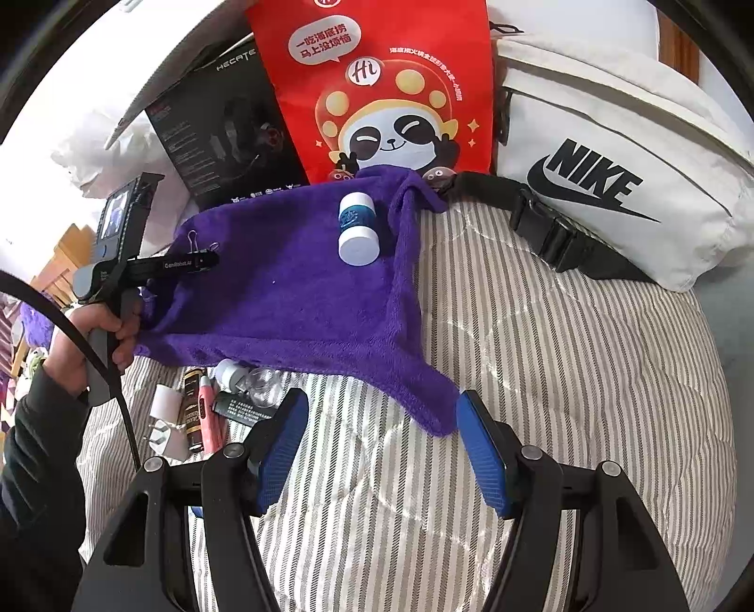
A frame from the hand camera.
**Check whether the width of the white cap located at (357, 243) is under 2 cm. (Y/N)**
N

